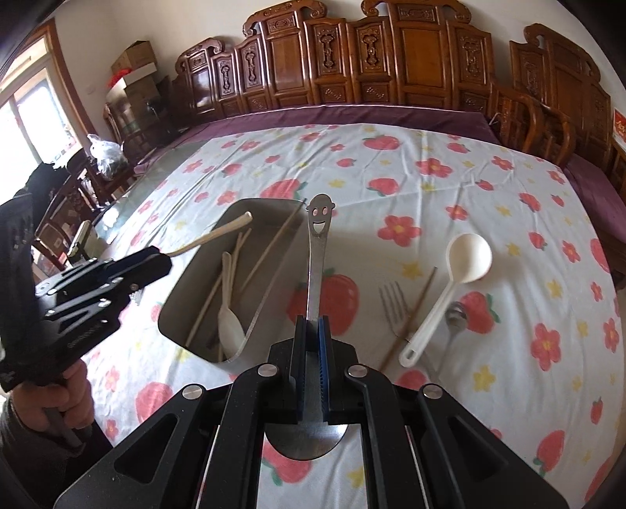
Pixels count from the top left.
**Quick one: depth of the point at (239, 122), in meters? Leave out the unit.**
1.135

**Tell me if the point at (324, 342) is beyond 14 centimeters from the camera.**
no

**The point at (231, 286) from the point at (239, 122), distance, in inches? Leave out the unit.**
48.0

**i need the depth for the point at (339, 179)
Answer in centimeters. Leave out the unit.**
38.9

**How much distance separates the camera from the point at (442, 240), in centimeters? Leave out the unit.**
27.3

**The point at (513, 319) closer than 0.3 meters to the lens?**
yes

